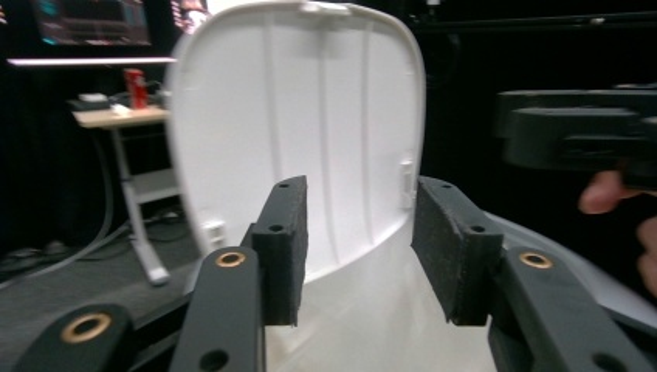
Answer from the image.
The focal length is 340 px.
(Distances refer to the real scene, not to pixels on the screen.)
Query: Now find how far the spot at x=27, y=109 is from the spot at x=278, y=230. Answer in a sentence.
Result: The spot at x=27, y=109 lies at a distance from the spot at x=278, y=230 of about 193 cm.
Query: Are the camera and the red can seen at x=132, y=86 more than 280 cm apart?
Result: No.
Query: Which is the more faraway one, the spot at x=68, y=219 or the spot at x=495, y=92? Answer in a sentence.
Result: Between the spot at x=68, y=219 and the spot at x=495, y=92, the object deeper in the scene is the spot at x=68, y=219.
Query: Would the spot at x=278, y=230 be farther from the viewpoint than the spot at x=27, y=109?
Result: No.
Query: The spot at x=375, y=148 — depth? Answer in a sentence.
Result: From the lens, the spot at x=375, y=148 is about 22 cm away.
